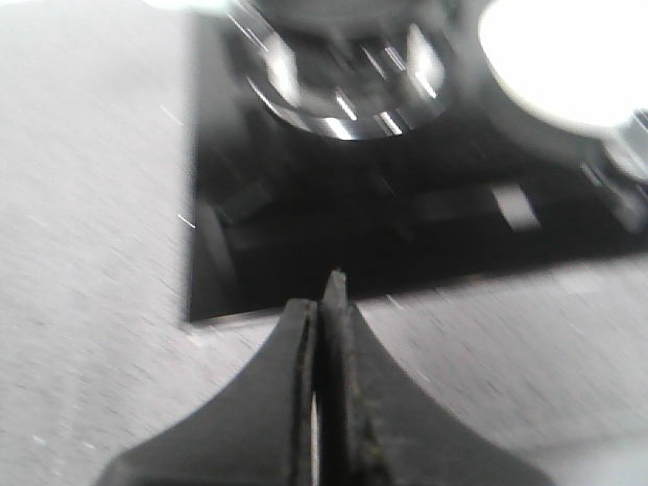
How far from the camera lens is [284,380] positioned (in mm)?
81

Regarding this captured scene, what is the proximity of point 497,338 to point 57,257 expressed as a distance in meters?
0.288

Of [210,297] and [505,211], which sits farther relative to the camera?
[505,211]

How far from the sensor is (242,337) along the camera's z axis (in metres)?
0.300

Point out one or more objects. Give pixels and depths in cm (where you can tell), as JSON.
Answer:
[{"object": "black glass hob", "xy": [409, 232]}, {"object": "speckled grey worktop", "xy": [85, 253], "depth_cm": 35.2}]

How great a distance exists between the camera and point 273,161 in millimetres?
396

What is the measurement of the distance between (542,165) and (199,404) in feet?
0.921

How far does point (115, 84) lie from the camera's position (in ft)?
1.613

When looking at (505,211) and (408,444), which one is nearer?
(408,444)

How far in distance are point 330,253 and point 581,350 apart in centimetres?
15.3

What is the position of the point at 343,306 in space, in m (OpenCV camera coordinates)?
(0.004, 0.014, 0.111)

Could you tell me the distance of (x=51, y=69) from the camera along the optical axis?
51.9 centimetres

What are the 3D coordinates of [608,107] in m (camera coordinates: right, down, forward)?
(0.220, -0.105, 0.394)

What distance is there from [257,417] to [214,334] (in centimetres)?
24.3

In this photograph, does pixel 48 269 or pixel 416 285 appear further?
pixel 48 269

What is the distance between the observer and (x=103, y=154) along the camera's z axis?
42.2 centimetres

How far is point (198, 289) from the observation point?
1.054 ft

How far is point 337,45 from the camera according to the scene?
0.359 m
